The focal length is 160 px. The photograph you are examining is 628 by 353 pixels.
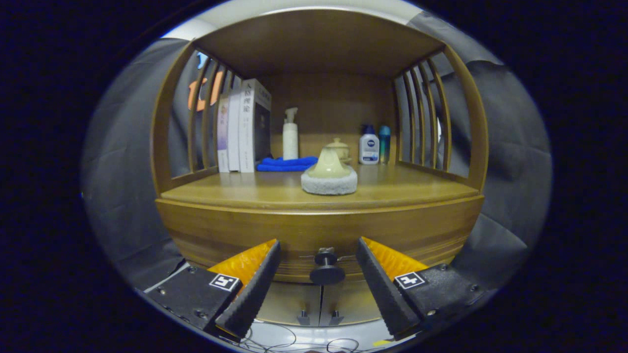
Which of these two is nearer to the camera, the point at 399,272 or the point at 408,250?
the point at 399,272

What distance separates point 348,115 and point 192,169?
465 mm

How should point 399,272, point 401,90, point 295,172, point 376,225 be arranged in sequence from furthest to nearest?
point 401,90 > point 295,172 > point 376,225 > point 399,272

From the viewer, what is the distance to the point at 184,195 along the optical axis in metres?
0.171

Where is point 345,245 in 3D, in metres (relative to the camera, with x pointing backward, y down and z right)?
(-0.154, 0.085, 0.033)

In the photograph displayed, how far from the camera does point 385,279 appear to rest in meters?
0.070

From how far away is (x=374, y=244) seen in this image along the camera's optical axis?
130mm

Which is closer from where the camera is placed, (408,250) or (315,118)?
(408,250)

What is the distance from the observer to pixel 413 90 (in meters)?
0.324

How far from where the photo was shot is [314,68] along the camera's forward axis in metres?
0.401

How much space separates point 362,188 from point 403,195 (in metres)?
0.056

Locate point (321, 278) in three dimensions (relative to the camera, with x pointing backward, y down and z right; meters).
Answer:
(-0.116, 0.107, 0.006)

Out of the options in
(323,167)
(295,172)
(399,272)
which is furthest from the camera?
(295,172)

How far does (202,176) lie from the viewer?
289mm

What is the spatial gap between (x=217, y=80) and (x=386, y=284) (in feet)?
1.663

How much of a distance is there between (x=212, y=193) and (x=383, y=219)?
0.219 m

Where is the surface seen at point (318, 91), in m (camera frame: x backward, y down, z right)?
(-0.450, -0.319, 0.012)

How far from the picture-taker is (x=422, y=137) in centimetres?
32.9

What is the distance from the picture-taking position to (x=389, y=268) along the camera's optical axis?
0.275 ft

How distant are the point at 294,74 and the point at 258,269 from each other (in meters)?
0.590

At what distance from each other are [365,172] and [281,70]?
1.495ft

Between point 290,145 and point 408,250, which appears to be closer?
point 408,250

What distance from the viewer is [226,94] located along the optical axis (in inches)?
11.92
